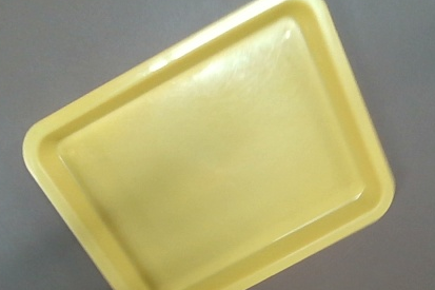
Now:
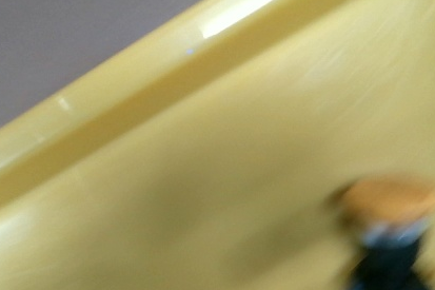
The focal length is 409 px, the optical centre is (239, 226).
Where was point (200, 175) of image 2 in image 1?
[190, 104]
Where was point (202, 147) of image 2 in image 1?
[192, 91]
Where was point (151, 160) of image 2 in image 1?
[169, 97]
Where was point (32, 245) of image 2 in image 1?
[111, 136]
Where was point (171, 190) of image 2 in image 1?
[177, 111]
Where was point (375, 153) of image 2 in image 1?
[265, 96]
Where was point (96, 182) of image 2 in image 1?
[144, 106]
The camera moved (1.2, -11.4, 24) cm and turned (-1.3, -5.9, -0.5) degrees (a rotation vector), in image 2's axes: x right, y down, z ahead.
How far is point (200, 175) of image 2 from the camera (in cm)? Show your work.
In image 1: (190, 104)
Lens distortion: small
Corrected for the turn = (190, 104) rotated by (1.3, 5.9, 0.5) degrees = (233, 94)
Disparity in y = 94 − 175 = -81 px
Pixels from centre = 94 − 226 = -132 px
Depth = (focal length × move down − pixels from centre × move ahead) / disparity = (409 × (-11.4) − (-132) × 24) / (-81) = (-4662.6 − (-3168)) / (-81) = -1494.6 / (-81) = 18.5 cm
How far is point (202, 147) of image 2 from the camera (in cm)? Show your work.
In image 1: (192, 91)
Lens distortion: small
Corrected for the turn = (192, 91) rotated by (1.3, 5.9, 0.5) degrees = (235, 81)
Disparity in y = 81 − 147 = -66 px
Pixels from centre = 81 − 226 = -145 px
Depth = (focal length × move down − pixels from centre × move ahead) / disparity = (409 × (-11.4) − (-145) × 24) / (-66) = (-4662.6 − (-3480)) / (-66) = -1182.6 / (-66) = 17.9 cm
